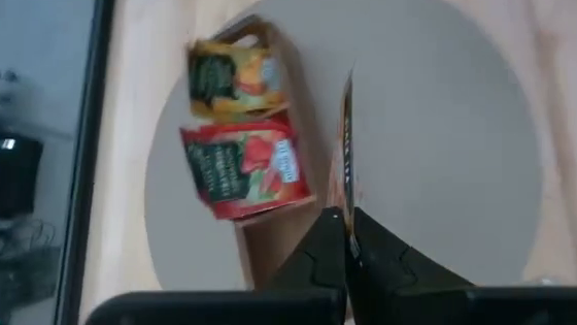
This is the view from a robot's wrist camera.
point [166, 175] to point [316, 100] straight line (centimetres): 19.3
farther from lens, point [418, 161] or point [169, 150]: point [169, 150]
camera range to point [316, 100] (centimetres): 30.4
Euclidean distance point [418, 161] to point [447, 292] (centimetres): 22.9
point [447, 292] depth value (centimetres): 3.9
point [166, 175] depth from viewpoint (centimetres): 38.0
distance point [292, 179] to point [109, 256] (centimetres): 28.1
closer to viewer point [292, 179] vs point [109, 256]: point [292, 179]
